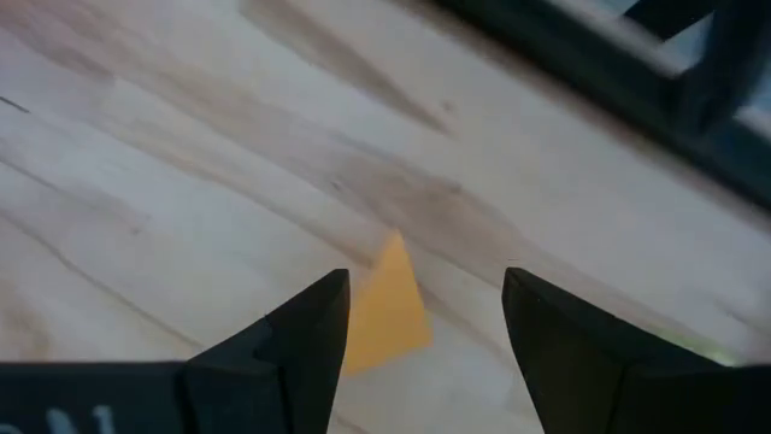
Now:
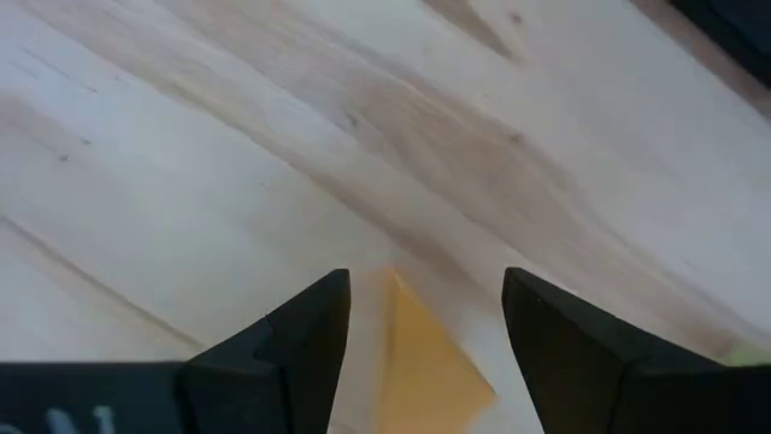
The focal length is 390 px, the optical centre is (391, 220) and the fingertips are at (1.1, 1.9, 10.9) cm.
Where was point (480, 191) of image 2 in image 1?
[433, 229]
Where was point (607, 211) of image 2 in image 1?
[532, 236]
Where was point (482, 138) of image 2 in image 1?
[430, 190]
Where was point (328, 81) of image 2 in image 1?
[316, 161]
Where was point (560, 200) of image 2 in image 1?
[495, 230]
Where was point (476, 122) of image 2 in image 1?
[425, 180]
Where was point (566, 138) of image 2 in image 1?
[493, 185]
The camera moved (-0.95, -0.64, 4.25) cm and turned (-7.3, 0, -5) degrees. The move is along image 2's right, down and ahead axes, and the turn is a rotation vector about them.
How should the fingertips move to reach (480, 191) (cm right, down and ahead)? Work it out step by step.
Match in image 1: (433, 229)
Lens distortion: small
Corrected for the turn = (433, 229) rotated by (7.3, 0, 5) degrees = (434, 183)
Parallax in x = 434 - 480 = -46 px
Pixels from centre = 434 - 391 = 43 px
Depth = (focal length · move right - pixels from centre · move ahead) / parallax = (390 · (-0.95) - 43 · 4.25) / (-46) = (-370.5 - 182.75) / (-46) = -553.25 / (-46) = 12.0 cm
Right of the camera = (x - centre x) · depth / focal length = (480 - 391) · 12.0 / 390 = 2.7 cm
Down from the camera = (y - centre y) · depth / focal length = (191 - 220) · 12.0 / 390 = -0.9 cm
Offset = (right, down, depth) - fingertips = (2.7, -0.9, 12.0) - (1.1, 1.9, 10.9) = (1.6, -2.8, 1.1) cm
Is that point where the fingertips would close? no
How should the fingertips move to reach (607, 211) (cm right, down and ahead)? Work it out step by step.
Match in image 1: (532, 236)
Lens distortion: small
Corrected for the turn = (532, 236) rotated by (7.3, 0, 5) degrees = (532, 199)
Parallax in x = 532 - 607 = -75 px
Pixels from centre = 532 - 391 = 141 px
Depth = (focal length · move right - pixels from centre · move ahead) / parallax = (390 · (-0.95) - 141 · 4.25) / (-75) = (-370.5 - 599.25) / (-75) = -969.75 / (-75) = 12.9 cm
Right of the camera = (x - centre x) · depth / focal length = (607 - 391) · 12.9 / 390 = 7.1 cm
Down from the camera = (y - centre y) · depth / focal length = (211 - 220) · 12.9 / 390 = -0.3 cm
Offset = (right, down, depth) - fingertips = (7.1, -0.3, 12.9) - (1.1, 1.9, 10.9) = (6.0, -2.2, 2.0) cm
Is that point where the fingertips would close? no
